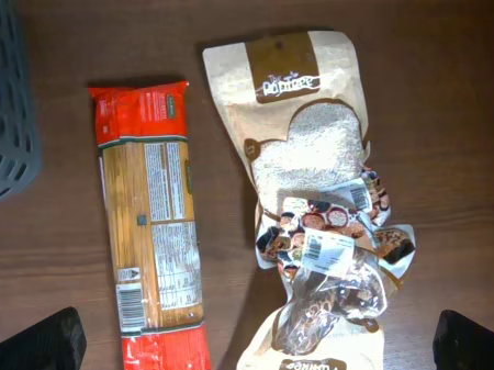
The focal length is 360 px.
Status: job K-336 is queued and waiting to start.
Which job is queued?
The queued job is K-336.
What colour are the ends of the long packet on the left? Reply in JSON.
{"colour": "red"}
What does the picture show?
It shows a top-down view of packaged foods on a dark wooden surface, with a gripper's black tips at the lower edges.
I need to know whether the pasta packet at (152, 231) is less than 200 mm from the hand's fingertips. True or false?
false
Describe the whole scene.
Several food packages lie on a dark brown wooden surface, seen from above. On the left is a long packet, and on the right are beige and brown printed pouches with a clear plastic bag among them. Part of a dark slotted object shows at the left edge, and black gripper tips are visible in the lower corners.
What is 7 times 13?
7 times 13 is 91.
